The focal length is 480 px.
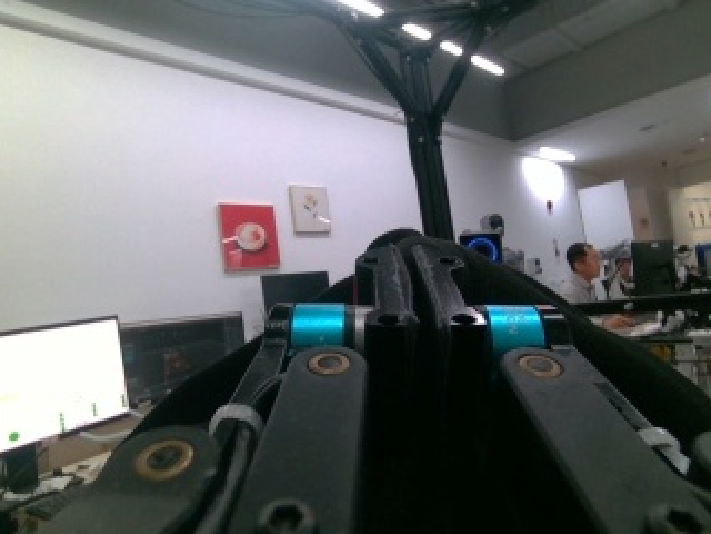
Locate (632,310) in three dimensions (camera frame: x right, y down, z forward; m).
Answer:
(0.730, 0.114, 1.262)

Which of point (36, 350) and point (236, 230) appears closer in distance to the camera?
point (36, 350)

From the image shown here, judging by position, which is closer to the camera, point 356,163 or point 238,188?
point 238,188

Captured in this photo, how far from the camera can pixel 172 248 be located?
10.419ft

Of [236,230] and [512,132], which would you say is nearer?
[236,230]

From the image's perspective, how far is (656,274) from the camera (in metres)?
2.610

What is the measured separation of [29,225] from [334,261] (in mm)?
2151

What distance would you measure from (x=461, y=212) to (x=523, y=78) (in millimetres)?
2333

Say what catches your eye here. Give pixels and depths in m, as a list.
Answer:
- monitor (7,390): 1.417 m

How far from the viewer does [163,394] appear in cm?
187.1

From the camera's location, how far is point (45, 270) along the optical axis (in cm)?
267.6

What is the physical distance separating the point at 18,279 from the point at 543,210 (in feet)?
19.017

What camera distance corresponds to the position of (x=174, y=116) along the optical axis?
334.1 cm

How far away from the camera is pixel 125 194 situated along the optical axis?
9.950 ft

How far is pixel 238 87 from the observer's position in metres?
3.741

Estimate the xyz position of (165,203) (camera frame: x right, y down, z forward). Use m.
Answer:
(-1.257, -0.419, 3.195)

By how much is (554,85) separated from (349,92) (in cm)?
297.2

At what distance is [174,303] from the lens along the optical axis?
10.261ft
